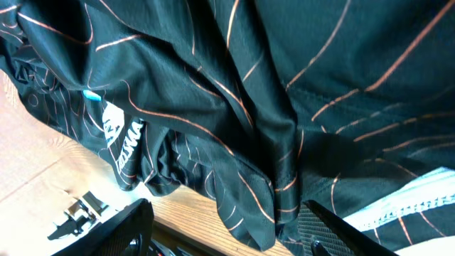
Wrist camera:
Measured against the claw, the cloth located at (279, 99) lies right.
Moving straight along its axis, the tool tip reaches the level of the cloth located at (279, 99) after 11 mm.
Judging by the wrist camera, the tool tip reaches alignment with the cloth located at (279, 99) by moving up.
